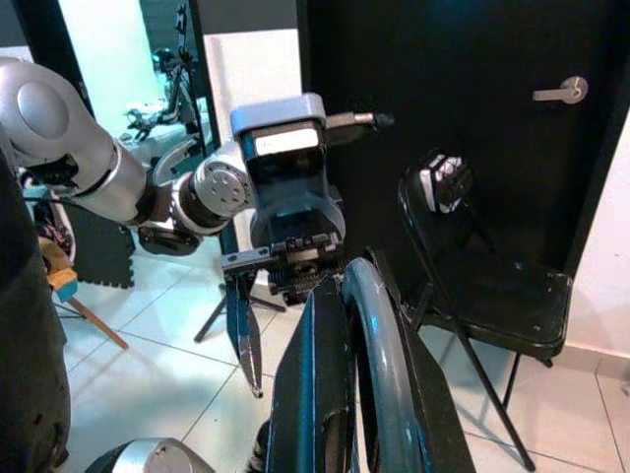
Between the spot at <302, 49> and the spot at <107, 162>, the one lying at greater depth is the spot at <302, 49>.
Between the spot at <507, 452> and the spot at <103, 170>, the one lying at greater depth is the spot at <507, 452>.
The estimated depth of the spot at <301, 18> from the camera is 1041 mm.
